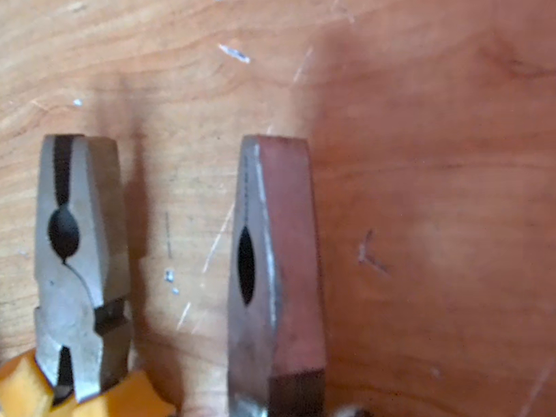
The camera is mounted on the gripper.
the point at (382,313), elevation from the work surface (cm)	0.0
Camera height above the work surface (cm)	9.0
